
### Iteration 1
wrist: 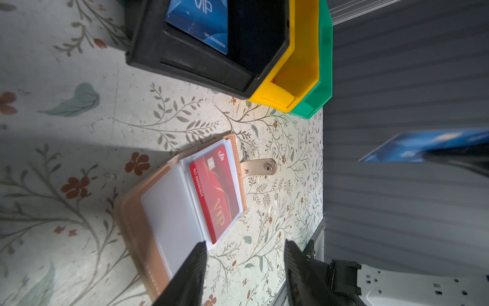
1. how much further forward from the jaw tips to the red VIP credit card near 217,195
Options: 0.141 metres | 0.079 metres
0.079 metres

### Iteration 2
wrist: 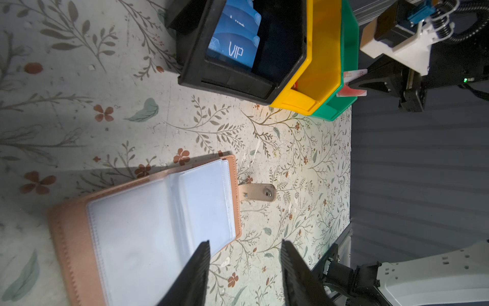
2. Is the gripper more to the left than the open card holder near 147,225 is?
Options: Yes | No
No

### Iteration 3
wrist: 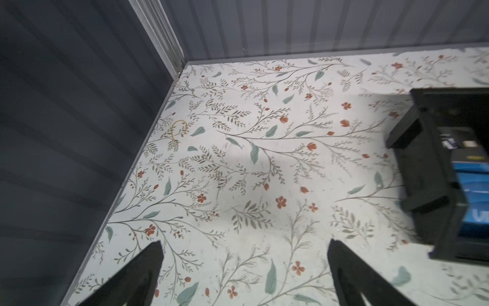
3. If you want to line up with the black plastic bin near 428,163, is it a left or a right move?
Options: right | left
right
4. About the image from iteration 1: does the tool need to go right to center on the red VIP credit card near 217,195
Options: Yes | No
No
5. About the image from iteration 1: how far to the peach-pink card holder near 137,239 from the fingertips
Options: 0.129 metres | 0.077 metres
0.077 metres
